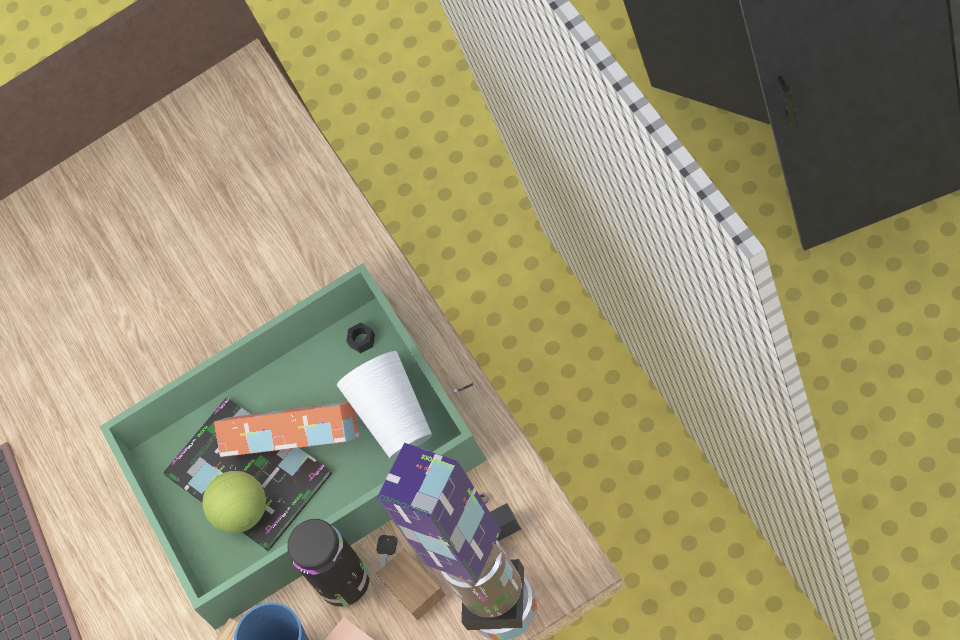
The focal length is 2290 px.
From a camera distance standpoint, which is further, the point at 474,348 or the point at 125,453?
the point at 474,348

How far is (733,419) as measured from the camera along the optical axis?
3172mm

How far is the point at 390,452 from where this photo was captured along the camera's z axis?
9.261 feet

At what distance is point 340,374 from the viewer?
117.35 inches

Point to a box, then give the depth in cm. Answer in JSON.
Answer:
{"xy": [439, 512], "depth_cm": 242.8}

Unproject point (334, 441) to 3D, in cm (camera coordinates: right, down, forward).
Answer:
(-18.1, 15.1, 284.9)

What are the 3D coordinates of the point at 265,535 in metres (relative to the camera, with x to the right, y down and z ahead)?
(-0.270, 0.271, 2.887)

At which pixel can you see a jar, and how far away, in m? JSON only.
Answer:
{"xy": [328, 562], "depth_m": 2.721}

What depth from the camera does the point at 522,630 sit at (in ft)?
9.017

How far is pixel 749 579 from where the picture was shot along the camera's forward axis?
3675 millimetres

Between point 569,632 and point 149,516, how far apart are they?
1.040 m

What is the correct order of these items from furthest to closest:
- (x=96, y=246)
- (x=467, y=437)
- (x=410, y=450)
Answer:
(x=96, y=246), (x=467, y=437), (x=410, y=450)

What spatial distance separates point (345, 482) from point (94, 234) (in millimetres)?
561

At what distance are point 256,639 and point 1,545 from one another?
1.348 feet

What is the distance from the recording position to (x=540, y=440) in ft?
12.725

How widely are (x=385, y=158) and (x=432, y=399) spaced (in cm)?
135.3

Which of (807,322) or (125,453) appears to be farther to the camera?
(807,322)

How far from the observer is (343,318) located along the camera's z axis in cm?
301.8

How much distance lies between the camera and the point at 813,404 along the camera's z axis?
3786mm
